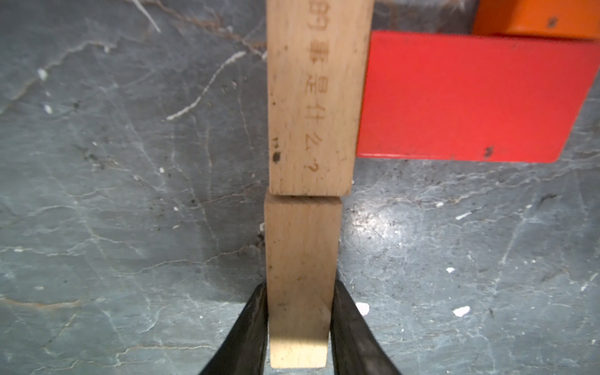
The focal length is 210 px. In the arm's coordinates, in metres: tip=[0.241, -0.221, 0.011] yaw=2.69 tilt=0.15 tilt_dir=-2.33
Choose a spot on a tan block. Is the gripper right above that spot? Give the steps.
Tan block: at (302, 259)
Where the gripper would land: (299, 297)
Gap right in the image ≈ 0.000 m
Gap up in the image ≈ 0.030 m
Image right, in the arm's axes = (cos(yaw), sin(yaw)) = (cos(2.69), sin(2.69)) = (-0.900, 0.436)
Image up, in the arm's axes = (-sin(yaw), cos(yaw)) = (-0.436, -0.900)
Move = gap right * image right + gap up * image up = 0.000 * (-0.900, 0.436) + 0.030 * (-0.436, -0.900) = (-0.013, -0.027) m
New position = tip + move = (0.241, -0.221) + (-0.013, -0.027) = (0.228, -0.248) m
Length of the move = sqrt((-0.013)^2 + (-0.027)^2) = 0.030 m
Lined up (within 0.02 m)? 0.030 >= 0.02, so no
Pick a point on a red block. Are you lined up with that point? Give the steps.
Red block: at (455, 97)
Where the gripper would land: (299, 297)
Gap right in the image ≈ 0.039 m
Gap up in the image ≈ 0.080 m
Image right, in the arm's axes = (cos(yaw), sin(yaw)) = (cos(2.69), sin(2.69)) = (-0.900, 0.436)
Image up, in the arm's axes = (-sin(yaw), cos(yaw)) = (-0.436, -0.900)
Move = gap right * image right + gap up * image up = 0.039 * (-0.900, 0.436) + 0.080 * (-0.436, -0.900) = (-0.070, -0.055) m
New position = tip + move = (0.241, -0.221) + (-0.070, -0.055) = (0.171, -0.276) m
Length of the move = sqrt((-0.070)^2 + (-0.055)^2) = 0.089 m
Lined up (within 0.02 m)? 0.089 >= 0.02, so no
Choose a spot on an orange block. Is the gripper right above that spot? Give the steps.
Orange block: at (535, 16)
Where the gripper would land: (299, 297)
Gap right in the image ≈ 0.054 m
Gap up in the image ≈ 0.096 m
Image right, in the arm's axes = (cos(yaw), sin(yaw)) = (cos(2.69), sin(2.69)) = (-0.900, 0.436)
Image up, in the arm's axes = (-sin(yaw), cos(yaw)) = (-0.436, -0.900)
Move = gap right * image right + gap up * image up = 0.054 * (-0.900, 0.436) + 0.096 * (-0.436, -0.900) = (-0.090, -0.063) m
New position = tip + move = (0.241, -0.221) + (-0.090, -0.063) = (0.151, -0.284) m
Length of the move = sqrt((-0.090)^2 + (-0.063)^2) = 0.110 m
Lined up (within 0.02 m)? 0.110 >= 0.02, so no
